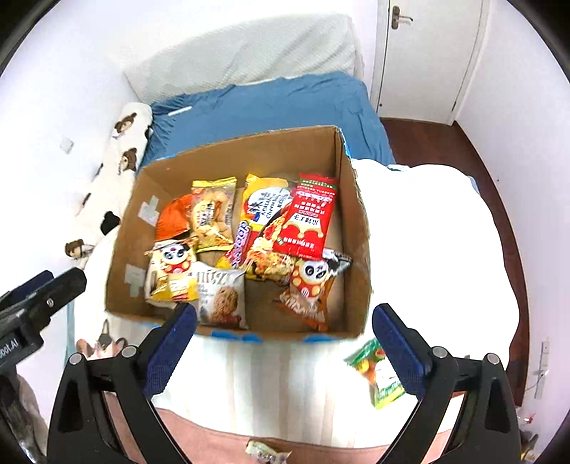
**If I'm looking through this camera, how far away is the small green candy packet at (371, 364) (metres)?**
around 0.224 m

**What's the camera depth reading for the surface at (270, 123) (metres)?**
around 0.937 m

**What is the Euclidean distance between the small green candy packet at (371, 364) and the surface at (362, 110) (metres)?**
around 1.044 m

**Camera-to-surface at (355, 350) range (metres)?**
around 0.242 m

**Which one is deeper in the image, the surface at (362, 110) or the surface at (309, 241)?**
the surface at (362, 110)

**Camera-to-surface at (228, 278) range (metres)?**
around 0.270 m

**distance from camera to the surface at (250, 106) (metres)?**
around 1.011 m

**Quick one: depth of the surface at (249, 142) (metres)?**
around 0.281 m

